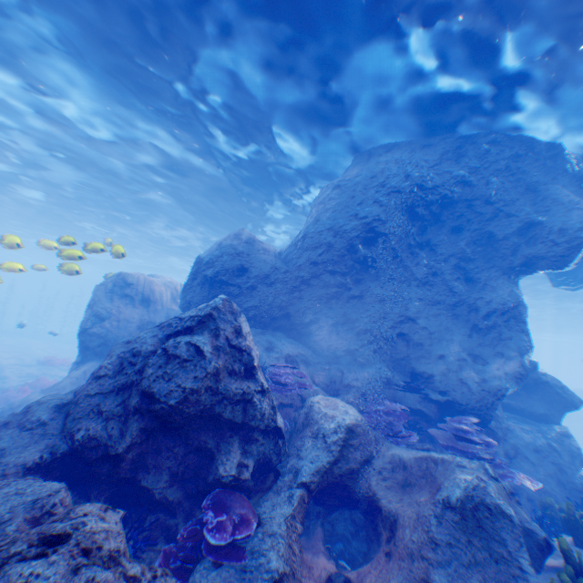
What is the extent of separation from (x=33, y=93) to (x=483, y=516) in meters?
19.1

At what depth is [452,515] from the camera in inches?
174

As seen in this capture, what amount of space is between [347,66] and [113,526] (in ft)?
36.7

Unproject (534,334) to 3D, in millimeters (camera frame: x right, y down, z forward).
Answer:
(43593, 7770, 52344)

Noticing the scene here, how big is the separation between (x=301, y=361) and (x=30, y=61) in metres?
14.2

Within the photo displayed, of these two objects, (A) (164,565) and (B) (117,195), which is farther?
(B) (117,195)

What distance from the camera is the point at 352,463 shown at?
5.77 m

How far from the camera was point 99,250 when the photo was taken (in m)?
9.62

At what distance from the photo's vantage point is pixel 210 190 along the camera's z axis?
57.9 ft

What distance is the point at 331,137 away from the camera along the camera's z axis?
11.6 meters

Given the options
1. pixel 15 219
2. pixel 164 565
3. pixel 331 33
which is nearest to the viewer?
pixel 164 565

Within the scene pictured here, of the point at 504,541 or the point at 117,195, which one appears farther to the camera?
the point at 117,195

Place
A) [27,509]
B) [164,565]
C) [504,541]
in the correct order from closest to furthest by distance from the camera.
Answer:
[27,509]
[164,565]
[504,541]

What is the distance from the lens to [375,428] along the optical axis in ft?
24.6

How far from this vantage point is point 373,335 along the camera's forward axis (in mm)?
9812

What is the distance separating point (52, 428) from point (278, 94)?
11.0 metres

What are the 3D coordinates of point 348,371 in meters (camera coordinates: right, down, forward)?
(1.84, 2.57, 9.41)

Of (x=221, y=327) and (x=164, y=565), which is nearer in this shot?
(x=164, y=565)

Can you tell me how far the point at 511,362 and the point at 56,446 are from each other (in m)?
11.3

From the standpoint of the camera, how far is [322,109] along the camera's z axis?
10.4 m

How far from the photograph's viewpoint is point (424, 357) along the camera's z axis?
9633mm

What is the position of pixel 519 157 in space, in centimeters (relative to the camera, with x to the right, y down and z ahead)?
(804, -474, 1027)

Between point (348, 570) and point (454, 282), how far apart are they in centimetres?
887
